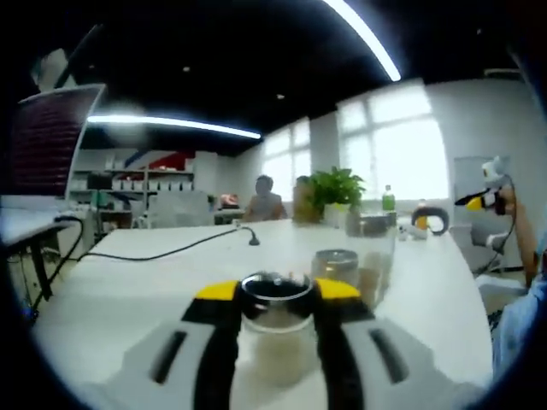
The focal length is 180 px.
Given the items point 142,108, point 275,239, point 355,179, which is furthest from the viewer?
point 142,108

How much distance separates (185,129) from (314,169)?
3.610 m

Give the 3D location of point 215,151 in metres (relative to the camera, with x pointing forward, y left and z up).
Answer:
(5.386, 2.045, 1.664)

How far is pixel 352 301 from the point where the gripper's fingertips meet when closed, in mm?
65

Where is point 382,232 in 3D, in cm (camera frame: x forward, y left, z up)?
(18.1, -12.1, -3.5)

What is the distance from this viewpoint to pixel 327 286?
3.76 inches

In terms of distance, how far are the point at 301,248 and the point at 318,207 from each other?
58.6cm

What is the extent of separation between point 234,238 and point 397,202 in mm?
2286

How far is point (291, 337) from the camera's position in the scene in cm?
14.3

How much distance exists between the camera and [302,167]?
139.13 inches

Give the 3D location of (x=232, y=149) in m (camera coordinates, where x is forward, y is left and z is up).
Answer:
(5.652, 1.532, 1.769)

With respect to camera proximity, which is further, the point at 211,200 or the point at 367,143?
the point at 211,200

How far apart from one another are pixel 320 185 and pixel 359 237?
2.938ft

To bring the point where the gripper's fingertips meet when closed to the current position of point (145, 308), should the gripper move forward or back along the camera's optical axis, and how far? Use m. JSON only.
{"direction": "forward", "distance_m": 0.029}

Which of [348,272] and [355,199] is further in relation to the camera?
[355,199]

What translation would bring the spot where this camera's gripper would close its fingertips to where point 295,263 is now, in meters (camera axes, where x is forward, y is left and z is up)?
(0.270, -0.041, -0.090)

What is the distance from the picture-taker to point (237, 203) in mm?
3628

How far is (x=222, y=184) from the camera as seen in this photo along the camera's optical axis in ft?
17.995

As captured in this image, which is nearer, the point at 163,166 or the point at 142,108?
the point at 142,108

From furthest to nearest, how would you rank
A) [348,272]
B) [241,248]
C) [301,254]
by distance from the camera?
[241,248] → [301,254] → [348,272]

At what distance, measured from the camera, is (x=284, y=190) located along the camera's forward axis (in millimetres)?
3961

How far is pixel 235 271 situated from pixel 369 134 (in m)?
2.808

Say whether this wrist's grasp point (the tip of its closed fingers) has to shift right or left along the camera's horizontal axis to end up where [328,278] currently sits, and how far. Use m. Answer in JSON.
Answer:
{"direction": "right", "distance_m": 0.044}

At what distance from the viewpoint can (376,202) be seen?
2.341m

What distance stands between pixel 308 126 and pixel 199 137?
3275 mm

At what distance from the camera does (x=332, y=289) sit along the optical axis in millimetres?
91

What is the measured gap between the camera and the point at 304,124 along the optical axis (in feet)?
11.394
